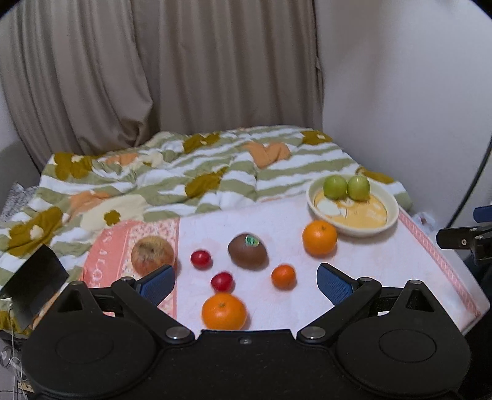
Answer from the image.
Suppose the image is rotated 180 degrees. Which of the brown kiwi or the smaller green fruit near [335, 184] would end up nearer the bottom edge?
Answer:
the smaller green fruit
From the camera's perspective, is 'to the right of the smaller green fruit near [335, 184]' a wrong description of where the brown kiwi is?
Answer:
yes
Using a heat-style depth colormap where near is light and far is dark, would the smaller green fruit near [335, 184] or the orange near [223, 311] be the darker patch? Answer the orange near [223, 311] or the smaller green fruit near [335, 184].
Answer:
the smaller green fruit
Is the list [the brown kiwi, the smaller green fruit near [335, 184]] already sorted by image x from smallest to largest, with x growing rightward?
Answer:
yes
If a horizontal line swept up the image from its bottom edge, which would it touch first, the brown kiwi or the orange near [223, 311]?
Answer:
the orange
